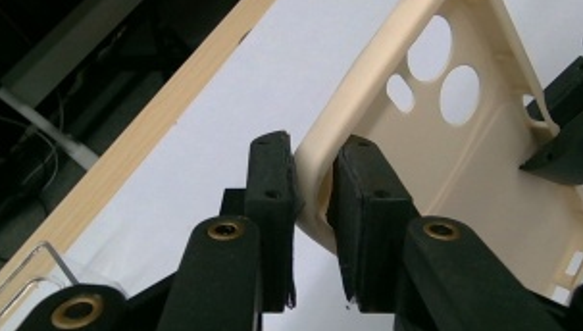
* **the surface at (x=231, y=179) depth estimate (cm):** 35.1
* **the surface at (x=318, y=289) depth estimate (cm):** 26.7
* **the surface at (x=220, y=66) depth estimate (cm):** 49.1
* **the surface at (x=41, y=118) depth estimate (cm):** 149.1
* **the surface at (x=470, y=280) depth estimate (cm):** 6.4
